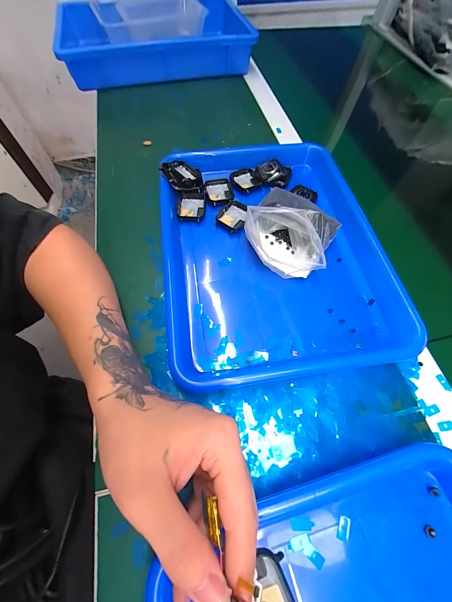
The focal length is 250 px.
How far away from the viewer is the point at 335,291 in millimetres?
286

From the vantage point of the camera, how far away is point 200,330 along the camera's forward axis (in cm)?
26.6

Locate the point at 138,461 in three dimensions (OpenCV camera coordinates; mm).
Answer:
(-47, 86, 133)

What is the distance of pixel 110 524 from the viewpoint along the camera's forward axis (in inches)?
7.68

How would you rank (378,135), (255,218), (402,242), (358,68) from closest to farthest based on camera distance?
(255,218), (358,68), (378,135), (402,242)

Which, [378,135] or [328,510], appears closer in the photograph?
[328,510]

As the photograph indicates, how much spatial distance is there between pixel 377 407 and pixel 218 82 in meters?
0.654

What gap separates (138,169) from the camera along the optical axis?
0.444 m

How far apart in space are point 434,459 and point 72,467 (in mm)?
370

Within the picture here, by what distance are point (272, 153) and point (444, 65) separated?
1.654ft

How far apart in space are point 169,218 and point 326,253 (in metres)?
0.206

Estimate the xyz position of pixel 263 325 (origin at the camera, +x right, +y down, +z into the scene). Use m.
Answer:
(0.041, 0.026, 0.269)

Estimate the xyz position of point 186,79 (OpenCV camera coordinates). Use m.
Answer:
(-0.079, -0.439, 0.491)

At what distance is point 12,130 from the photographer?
1.072 metres

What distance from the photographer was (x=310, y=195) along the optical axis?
0.345 metres

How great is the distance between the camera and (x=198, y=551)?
11.6 cm

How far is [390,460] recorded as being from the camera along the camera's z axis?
0.192 metres

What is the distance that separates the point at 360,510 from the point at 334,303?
183 millimetres

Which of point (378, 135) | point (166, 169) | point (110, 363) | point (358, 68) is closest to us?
point (110, 363)

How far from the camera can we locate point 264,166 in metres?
0.356

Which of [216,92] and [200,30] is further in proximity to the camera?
[216,92]

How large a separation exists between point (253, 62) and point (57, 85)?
1106 millimetres

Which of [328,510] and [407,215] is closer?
[328,510]
